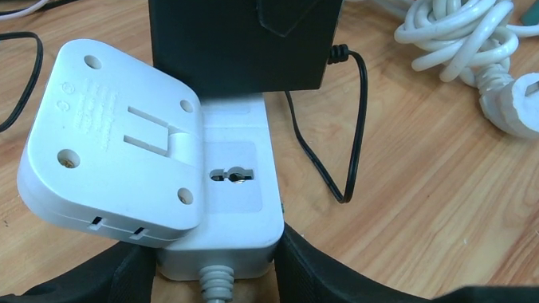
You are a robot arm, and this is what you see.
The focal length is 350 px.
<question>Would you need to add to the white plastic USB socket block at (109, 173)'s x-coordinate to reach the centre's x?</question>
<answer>Yes.</answer>
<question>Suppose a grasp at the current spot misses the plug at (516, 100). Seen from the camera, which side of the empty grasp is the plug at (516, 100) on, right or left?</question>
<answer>Right.</answer>
